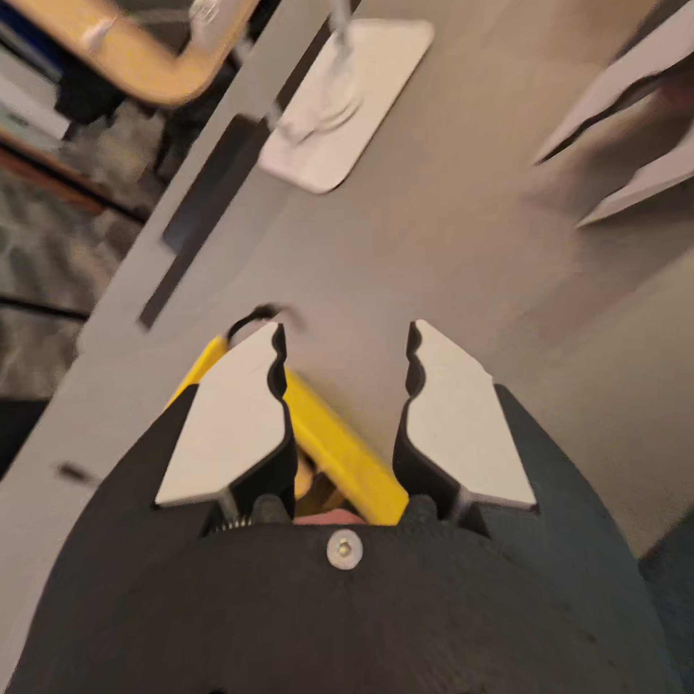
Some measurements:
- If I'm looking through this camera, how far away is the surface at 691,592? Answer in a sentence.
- Its depth is about 186 millimeters.
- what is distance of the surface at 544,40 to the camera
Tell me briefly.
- Approximately 284 millimeters.
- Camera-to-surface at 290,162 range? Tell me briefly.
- 401 millimeters or so.
